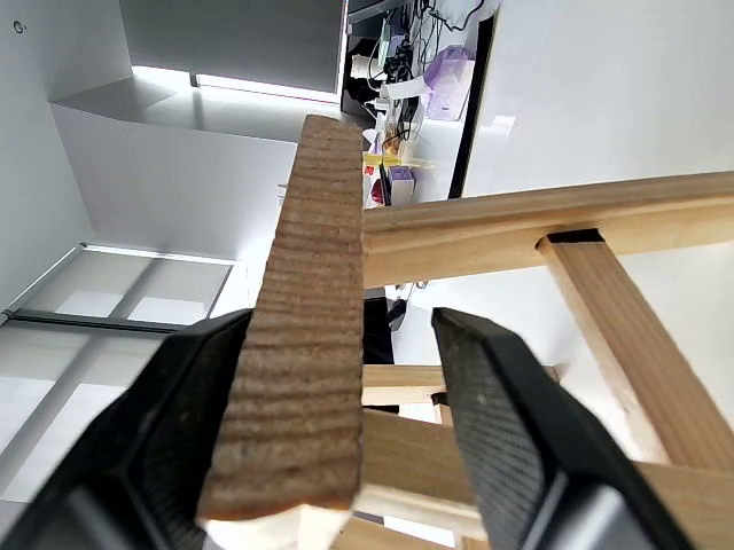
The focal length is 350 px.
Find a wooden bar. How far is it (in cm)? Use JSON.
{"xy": [679, 426], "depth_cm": 9.9}
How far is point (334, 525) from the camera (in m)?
0.061
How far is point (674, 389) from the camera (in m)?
0.107
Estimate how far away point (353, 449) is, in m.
0.064
